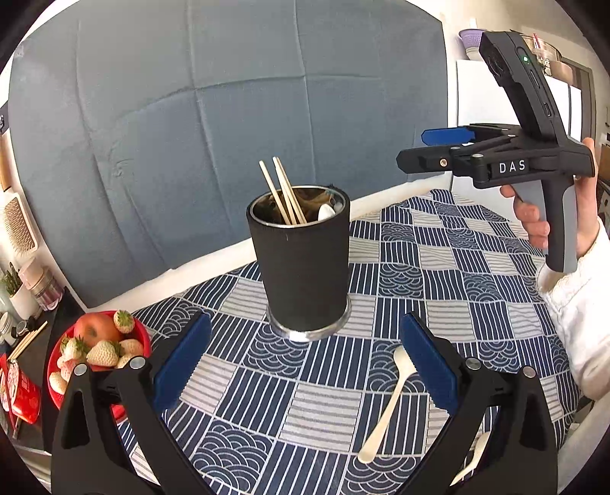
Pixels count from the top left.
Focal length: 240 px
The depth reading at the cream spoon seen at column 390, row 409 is 7 inches.
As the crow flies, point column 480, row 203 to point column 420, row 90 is 19 inches.
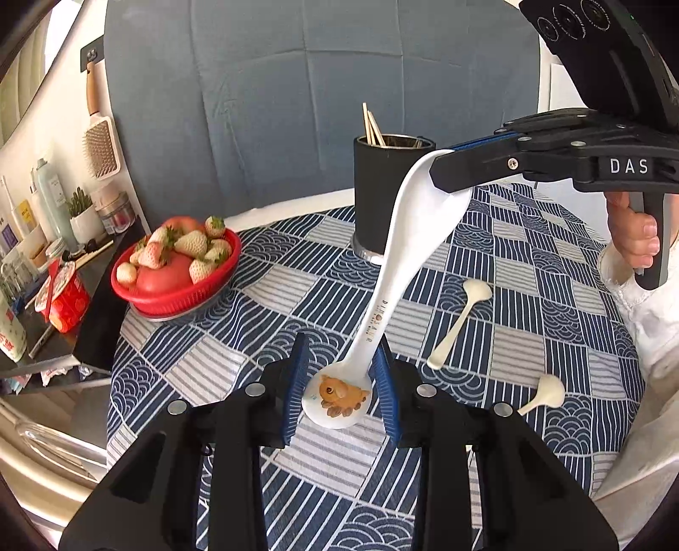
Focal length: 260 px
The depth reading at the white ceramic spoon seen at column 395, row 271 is 4 inches.
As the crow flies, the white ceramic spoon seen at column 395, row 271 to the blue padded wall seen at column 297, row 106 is 17 inches.
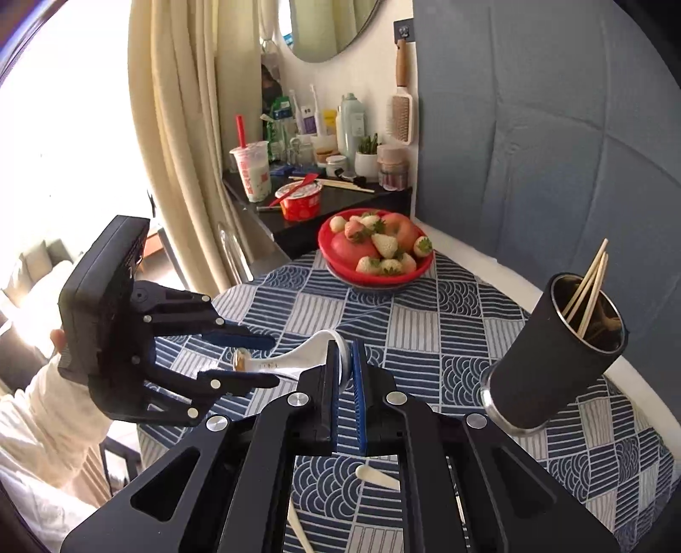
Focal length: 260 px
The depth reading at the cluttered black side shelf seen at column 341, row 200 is 21 inches.
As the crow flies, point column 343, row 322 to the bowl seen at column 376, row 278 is 3 inches.
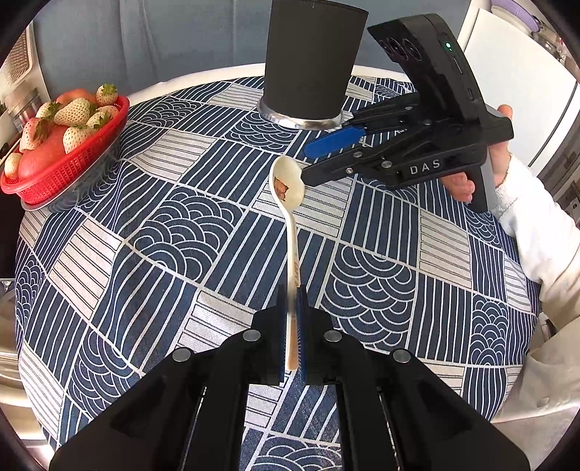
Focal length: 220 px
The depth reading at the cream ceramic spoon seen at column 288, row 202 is 7 inches.
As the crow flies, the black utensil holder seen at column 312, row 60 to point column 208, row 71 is 11 inches.
